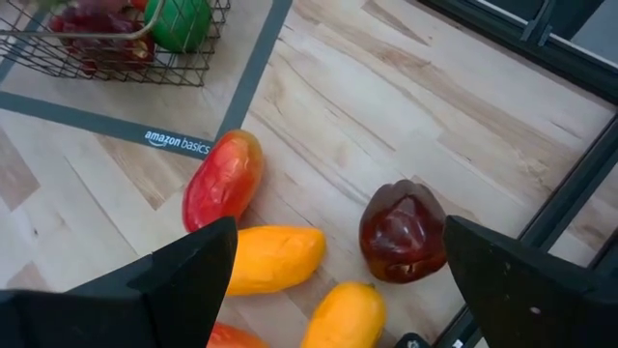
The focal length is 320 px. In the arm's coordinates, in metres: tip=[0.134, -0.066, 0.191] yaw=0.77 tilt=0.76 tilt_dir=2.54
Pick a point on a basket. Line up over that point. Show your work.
Basket: pixel (106, 56)
Spot straight below the gripper: (365, 275)
Offset right in the picture ~ -0.300 m
Offset up in the picture ~ 0.260 m
Picture right, in the arm's axes = (cos(yaw), sin(yaw)) = (cos(0.77), sin(0.77)) = (0.718, 0.696)
Picture up, in the arm's axes = (-sin(yaw), cos(yaw)) = (-0.696, 0.718)
Move = offset right * picture right + offset up * picture up = -0.300 * (0.718, 0.696) + 0.260 * (-0.696, 0.718) = (-0.396, -0.022) m
Goal = tip + move = (0.134, -0.066) + (-0.396, -0.022) = (-0.262, -0.088) m
Distance to move = sqrt((-0.396)**2 + (-0.022)**2) = 0.397 m
Lined up before moving (within 0.02 m)? 0.397 >= 0.02, so no
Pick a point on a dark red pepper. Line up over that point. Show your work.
Dark red pepper: pixel (402, 221)
Spot straight below the gripper: (365, 275)
Offset right in the picture ~ 0.033 m
Offset up in the picture ~ 0.033 m
Picture right, in the arm's axes = (cos(yaw), sin(yaw)) = (cos(0.77), sin(0.77)) = (0.718, 0.696)
Picture up, in the arm's axes = (-sin(yaw), cos(yaw)) = (-0.696, 0.718)
Move = offset right * picture right + offset up * picture up = 0.033 * (0.718, 0.696) + 0.033 * (-0.696, 0.718) = (0.001, 0.047) m
Goal = tip + move = (0.134, -0.066) + (0.001, 0.047) = (0.135, -0.019) m
Distance to move = sqrt(0.001**2 + 0.047**2) = 0.047 m
Lined up before moving (within 0.02 m)? 0.047 >= 0.02, so no
